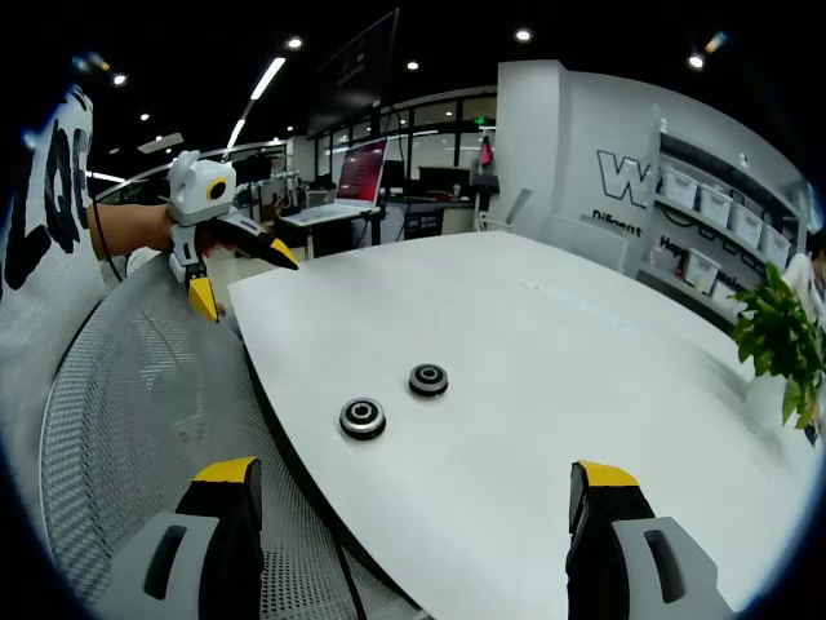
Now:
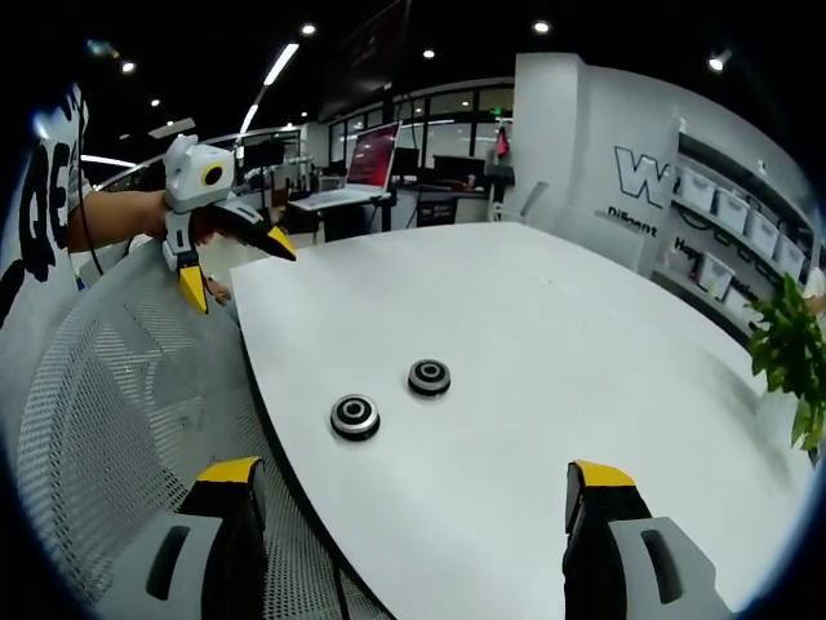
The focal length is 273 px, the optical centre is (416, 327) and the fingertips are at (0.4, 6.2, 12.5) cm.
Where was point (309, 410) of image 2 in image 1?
[318, 412]
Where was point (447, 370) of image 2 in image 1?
[444, 372]
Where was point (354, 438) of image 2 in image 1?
[362, 437]
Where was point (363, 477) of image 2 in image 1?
[372, 475]
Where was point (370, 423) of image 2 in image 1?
[377, 424]
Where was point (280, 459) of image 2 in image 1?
[291, 460]
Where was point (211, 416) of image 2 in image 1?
[221, 424]
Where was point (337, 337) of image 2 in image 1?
[339, 346]
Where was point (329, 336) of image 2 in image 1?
[331, 345]
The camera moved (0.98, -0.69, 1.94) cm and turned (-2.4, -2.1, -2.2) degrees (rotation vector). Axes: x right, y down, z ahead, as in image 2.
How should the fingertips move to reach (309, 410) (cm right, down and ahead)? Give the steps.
Same point in image 1: (318, 412)
Lens distortion: too large to triangulate
Depth by eye ~ 24.1 cm
Right of the camera ~ -10.4 cm
Down from the camera ~ 8.0 cm
From the fingertips = (right, down, depth) - fingertips = (-10.4, 8.0, 24.1) - (0.4, 6.2, 12.5) = (-10.8, 1.8, 11.6) cm
Is that point where the fingertips would close? no
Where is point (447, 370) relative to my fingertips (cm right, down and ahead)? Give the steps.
Same point in image 1: (444, 372)
Lens distortion: small
Corrected for the turn = (444, 372) rotated by (2.4, 2.1, 2.2) degrees = (452, 362)
Parallax in y = 362 - 370 = -8 px, too small to triangulate
Depth by eye ~ 27.7 cm
Right of the camera = (x - centre x) * depth / focal length = (447 - 416) * 27.7 / 273 = 3.1 cm
Down from the camera = (y - centre y) * depth / focal length = (370 - 327) * 27.7 / 273 = 4.4 cm
From the fingertips = (right, down, depth) - fingertips = (3.1, 4.4, 27.7) - (0.4, 6.2, 12.5) = (2.7, -1.8, 15.2) cm
Is that point where the fingertips would close? no
